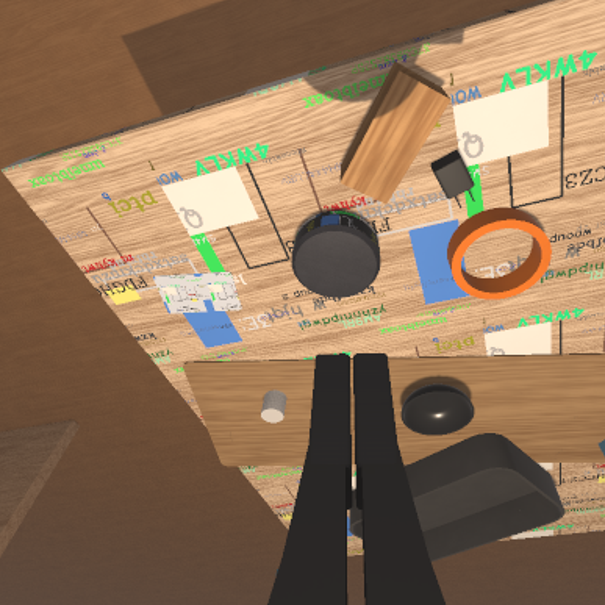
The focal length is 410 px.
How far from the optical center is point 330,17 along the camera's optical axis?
2.617 ft

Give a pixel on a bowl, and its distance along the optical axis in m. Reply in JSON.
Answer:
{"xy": [436, 410], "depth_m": 0.559}

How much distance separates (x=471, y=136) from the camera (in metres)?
0.32

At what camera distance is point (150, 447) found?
1.97 metres

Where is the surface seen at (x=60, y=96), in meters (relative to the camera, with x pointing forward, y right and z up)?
(0.982, -0.566, 0.490)

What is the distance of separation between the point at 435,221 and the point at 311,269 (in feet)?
0.42

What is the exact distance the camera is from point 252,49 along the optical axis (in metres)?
0.86

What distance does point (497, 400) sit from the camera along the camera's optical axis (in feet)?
1.78

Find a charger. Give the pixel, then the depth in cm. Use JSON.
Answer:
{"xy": [452, 175], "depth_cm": 32.7}

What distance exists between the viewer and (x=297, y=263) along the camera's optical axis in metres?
0.39

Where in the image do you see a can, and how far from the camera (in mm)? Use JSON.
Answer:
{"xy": [336, 254], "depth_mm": 375}

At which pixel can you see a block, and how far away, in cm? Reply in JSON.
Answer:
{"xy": [393, 133], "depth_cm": 29.2}

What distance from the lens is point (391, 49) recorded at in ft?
0.96

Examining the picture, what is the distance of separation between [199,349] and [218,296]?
3.71 inches

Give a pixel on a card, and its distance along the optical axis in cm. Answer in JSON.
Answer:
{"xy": [199, 293], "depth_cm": 47.0}

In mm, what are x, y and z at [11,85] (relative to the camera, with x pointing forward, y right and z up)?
(979, -671, 510)

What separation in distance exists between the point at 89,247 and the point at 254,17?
66.9 cm

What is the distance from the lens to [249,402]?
0.59 meters

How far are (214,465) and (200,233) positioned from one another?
1812 mm

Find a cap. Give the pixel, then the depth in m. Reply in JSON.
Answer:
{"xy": [274, 407], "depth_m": 0.549}
